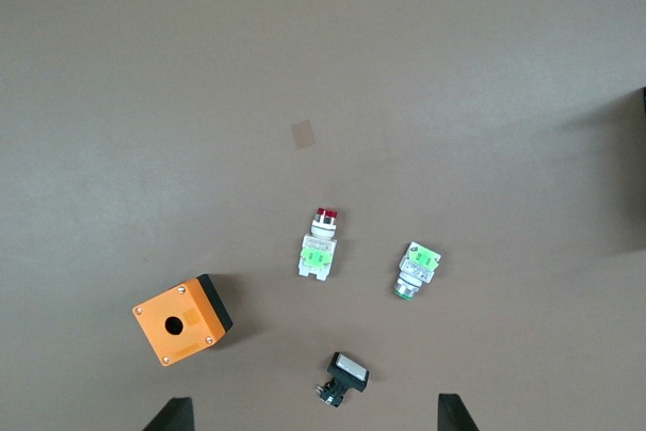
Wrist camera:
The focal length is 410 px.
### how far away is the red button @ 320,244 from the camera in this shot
About 477 millimetres from the camera.

